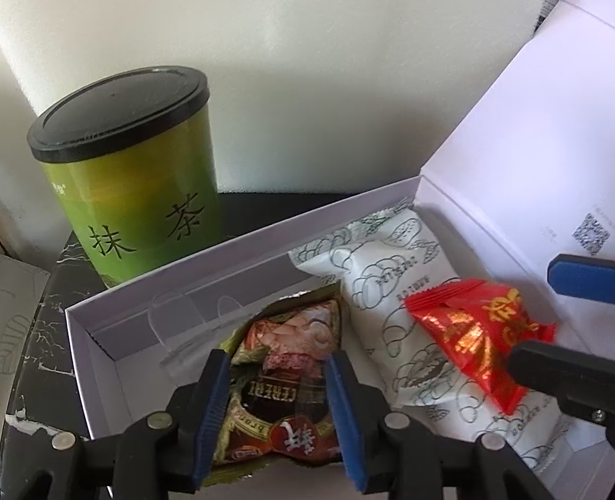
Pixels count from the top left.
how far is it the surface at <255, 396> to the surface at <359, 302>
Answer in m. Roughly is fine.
Approximately 0.08 metres
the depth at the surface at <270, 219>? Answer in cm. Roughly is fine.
Approximately 25 centimetres
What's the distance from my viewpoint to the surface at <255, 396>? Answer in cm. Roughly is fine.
Approximately 11 centimetres
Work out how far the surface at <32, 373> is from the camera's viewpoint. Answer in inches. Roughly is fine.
Approximately 6 inches
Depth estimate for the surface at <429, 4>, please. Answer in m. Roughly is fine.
Approximately 0.14 metres
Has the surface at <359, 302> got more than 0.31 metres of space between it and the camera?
No
